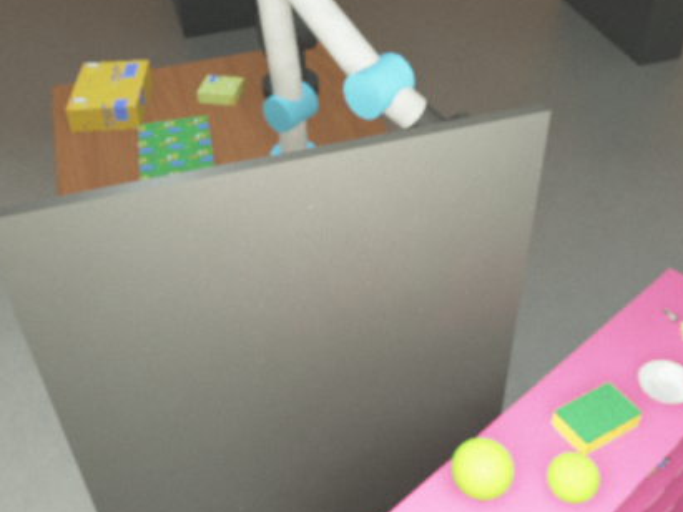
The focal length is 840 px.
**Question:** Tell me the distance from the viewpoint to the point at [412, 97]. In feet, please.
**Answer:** 4 feet

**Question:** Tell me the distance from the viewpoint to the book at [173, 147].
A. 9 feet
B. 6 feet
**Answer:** B.

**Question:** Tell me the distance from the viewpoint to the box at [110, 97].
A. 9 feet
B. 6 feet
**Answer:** B.

